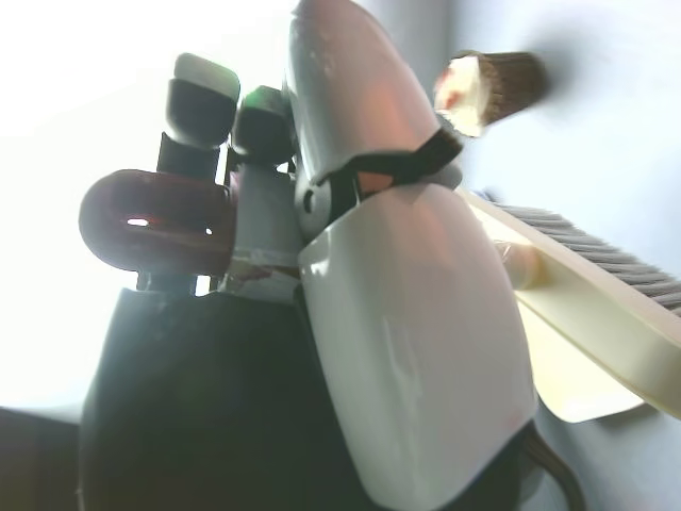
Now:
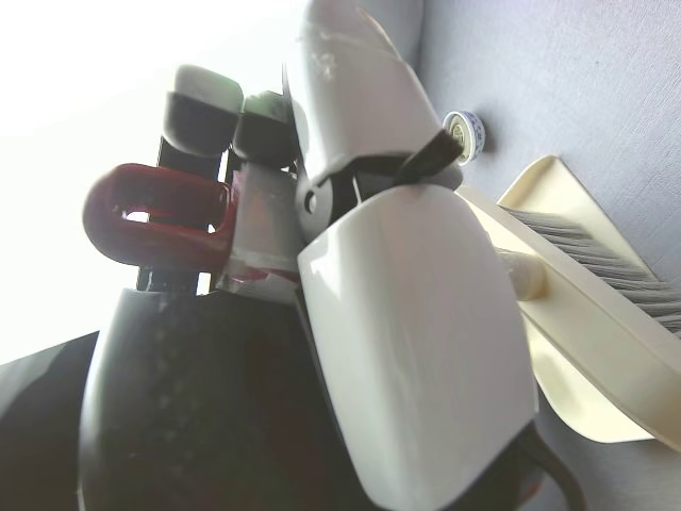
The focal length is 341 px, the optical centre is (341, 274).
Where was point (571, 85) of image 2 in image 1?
[542, 193]
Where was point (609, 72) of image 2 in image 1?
[559, 192]
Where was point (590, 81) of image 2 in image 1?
[551, 194]
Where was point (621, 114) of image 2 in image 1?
[567, 215]
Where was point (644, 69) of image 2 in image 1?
[575, 196]
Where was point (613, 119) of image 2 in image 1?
[563, 217]
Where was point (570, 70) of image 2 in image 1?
[541, 185]
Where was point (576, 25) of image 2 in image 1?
[543, 162]
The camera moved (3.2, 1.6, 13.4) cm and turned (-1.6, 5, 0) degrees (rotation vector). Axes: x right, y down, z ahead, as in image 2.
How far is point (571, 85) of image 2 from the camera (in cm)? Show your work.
In image 1: (542, 193)
Lens distortion: too large to triangulate
Depth by eye ≈ 15.7 cm
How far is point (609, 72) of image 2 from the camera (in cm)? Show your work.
In image 1: (559, 192)
Lens distortion: too large to triangulate
Depth by eye ≈ 13.8 cm
